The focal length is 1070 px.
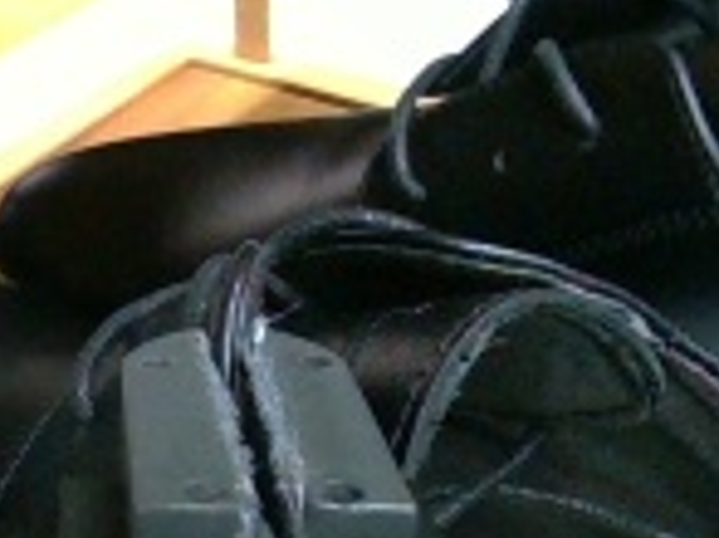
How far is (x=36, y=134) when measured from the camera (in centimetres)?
43.4

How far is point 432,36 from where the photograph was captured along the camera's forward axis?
19.98 inches

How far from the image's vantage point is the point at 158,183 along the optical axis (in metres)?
0.27

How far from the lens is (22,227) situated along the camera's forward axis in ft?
0.94

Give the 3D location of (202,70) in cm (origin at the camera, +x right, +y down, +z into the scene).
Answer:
(-7.2, -8.9, 48.2)

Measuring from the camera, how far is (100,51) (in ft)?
1.61

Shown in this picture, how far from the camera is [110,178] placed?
0.919 feet

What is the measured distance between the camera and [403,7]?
0.53 m

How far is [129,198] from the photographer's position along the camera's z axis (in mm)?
272

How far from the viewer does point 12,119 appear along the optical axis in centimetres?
44.4
